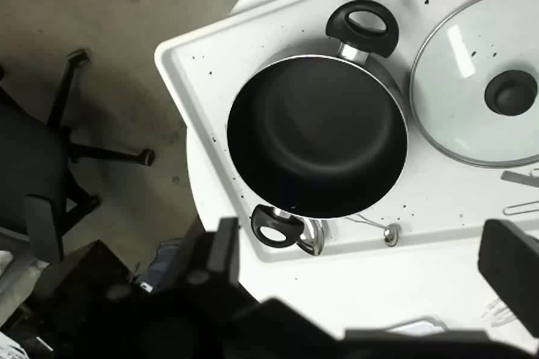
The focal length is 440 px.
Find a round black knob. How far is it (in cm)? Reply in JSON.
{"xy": [512, 87], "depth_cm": 53.8}
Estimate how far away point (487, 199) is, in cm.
69.5
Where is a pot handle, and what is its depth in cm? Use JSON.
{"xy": [377, 42], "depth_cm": 49.3}
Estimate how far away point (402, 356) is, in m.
0.091
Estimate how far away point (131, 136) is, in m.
1.663
